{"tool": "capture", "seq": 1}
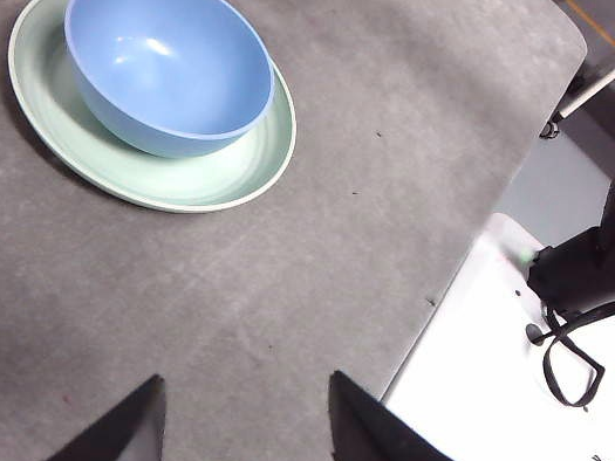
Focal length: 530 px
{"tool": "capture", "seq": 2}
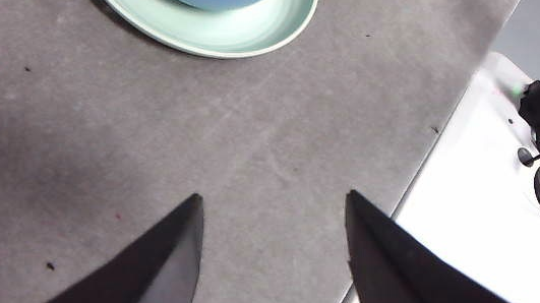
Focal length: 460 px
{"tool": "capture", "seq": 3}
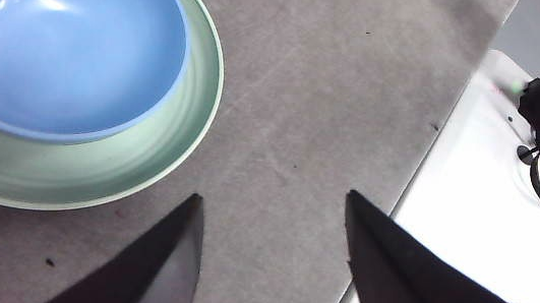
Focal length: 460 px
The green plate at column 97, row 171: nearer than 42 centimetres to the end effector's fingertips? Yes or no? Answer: yes
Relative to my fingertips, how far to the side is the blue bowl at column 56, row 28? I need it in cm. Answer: left by 13.8 centimetres
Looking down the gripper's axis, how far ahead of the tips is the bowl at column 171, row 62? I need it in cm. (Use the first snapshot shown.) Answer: 32.6 centimetres
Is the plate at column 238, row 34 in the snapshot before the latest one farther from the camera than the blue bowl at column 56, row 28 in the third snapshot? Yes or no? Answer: yes
